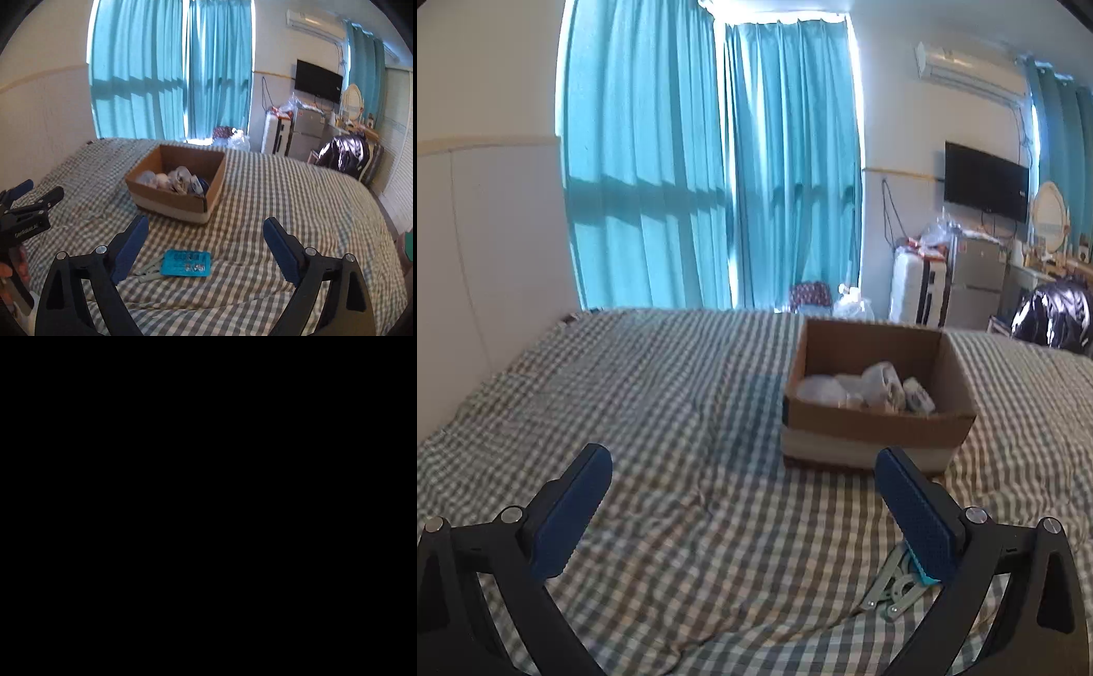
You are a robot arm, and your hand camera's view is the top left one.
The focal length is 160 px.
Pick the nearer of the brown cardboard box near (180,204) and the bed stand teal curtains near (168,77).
The brown cardboard box is in front.
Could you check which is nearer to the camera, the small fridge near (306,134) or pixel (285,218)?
That would be pixel (285,218).
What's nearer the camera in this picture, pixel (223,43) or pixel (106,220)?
It looks like pixel (106,220) is nearer.
